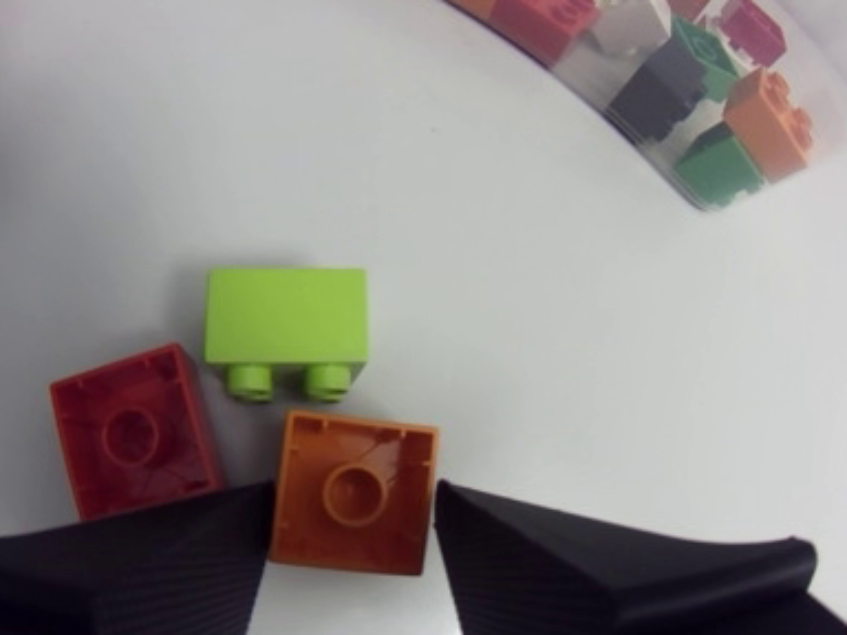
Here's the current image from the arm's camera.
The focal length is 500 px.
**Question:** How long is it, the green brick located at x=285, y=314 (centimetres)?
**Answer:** 3.1 centimetres

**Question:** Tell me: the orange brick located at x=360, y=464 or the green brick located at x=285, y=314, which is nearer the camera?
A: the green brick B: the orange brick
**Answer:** A

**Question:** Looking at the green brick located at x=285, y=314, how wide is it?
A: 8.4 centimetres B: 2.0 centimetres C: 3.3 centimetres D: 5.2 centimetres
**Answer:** B

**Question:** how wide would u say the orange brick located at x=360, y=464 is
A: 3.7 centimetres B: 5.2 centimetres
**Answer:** A

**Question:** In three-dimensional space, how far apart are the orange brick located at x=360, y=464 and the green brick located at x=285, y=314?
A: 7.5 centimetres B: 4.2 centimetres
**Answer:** B

